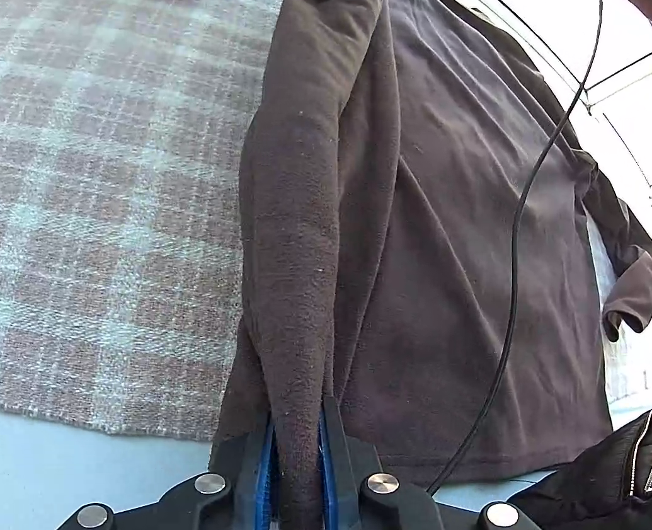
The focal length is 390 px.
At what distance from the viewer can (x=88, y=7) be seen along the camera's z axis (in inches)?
6.43

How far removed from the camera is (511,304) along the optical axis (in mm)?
240

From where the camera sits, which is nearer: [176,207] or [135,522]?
[135,522]

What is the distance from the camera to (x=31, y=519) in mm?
83

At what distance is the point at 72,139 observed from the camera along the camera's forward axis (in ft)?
0.458

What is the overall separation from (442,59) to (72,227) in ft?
1.047

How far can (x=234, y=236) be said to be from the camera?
0.167 meters

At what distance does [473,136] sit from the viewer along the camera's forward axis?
0.278 m

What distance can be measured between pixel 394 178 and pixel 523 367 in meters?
0.163

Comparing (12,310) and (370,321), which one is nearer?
(12,310)

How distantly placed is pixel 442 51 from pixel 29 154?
34.1cm

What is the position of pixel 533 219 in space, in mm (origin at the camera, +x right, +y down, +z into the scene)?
(182, -43, 304)

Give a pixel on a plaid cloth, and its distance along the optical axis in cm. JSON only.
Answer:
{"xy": [22, 162], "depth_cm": 12.4}

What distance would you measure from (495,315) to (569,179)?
289 mm

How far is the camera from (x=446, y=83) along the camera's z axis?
29.4 cm

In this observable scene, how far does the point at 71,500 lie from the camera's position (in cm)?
9.4

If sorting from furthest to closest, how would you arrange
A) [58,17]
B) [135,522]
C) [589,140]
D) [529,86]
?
[589,140], [529,86], [58,17], [135,522]

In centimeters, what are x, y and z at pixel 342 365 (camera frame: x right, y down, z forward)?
(0.7, 4.1, 15.6)
